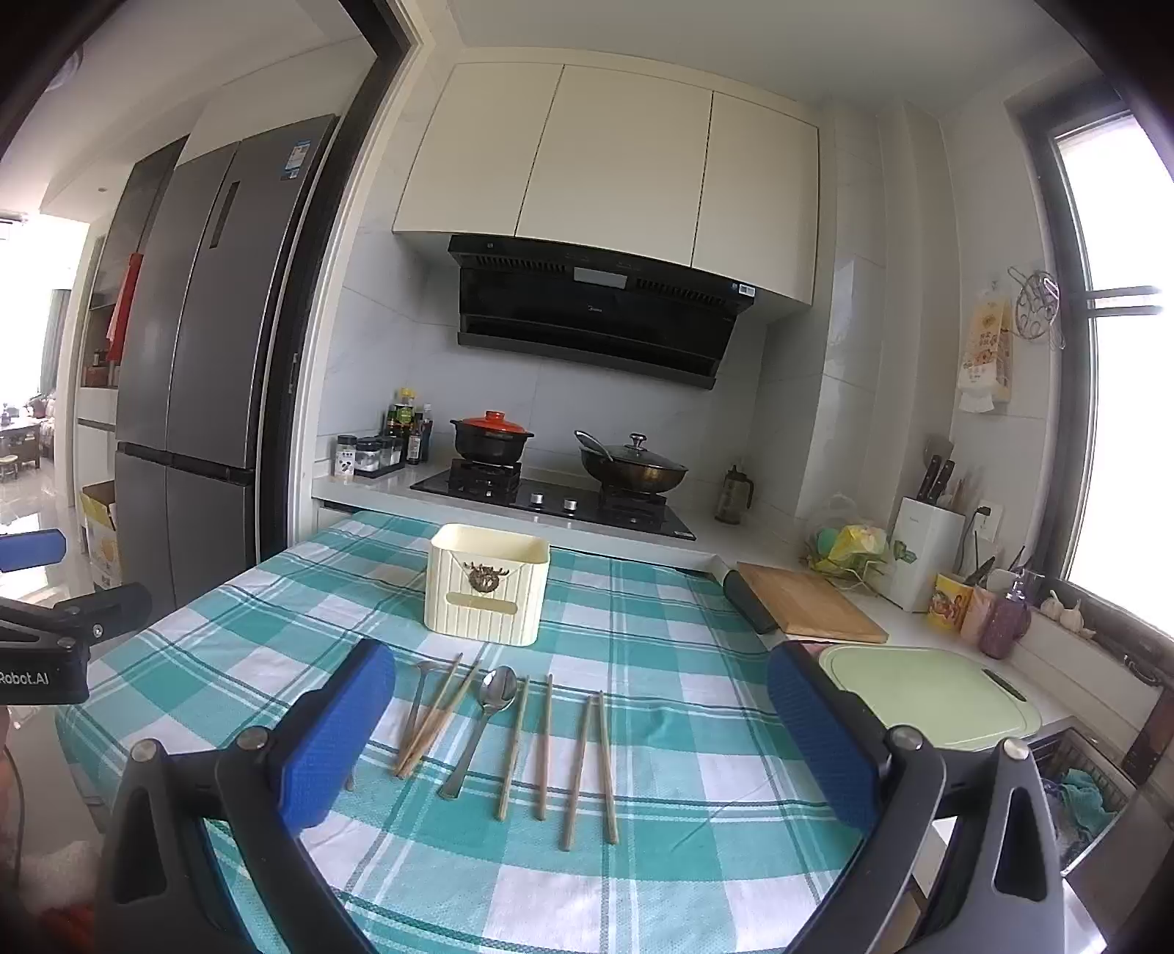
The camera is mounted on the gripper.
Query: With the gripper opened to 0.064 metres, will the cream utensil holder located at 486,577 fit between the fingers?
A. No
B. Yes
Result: A.
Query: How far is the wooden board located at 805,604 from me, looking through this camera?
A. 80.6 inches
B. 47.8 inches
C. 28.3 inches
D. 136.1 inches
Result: C.
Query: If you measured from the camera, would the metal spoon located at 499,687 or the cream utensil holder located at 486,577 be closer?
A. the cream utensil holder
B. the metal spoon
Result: B.
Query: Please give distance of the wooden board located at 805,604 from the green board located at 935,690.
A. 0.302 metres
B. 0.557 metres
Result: A.
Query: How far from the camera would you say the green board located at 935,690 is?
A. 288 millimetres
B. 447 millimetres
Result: B.
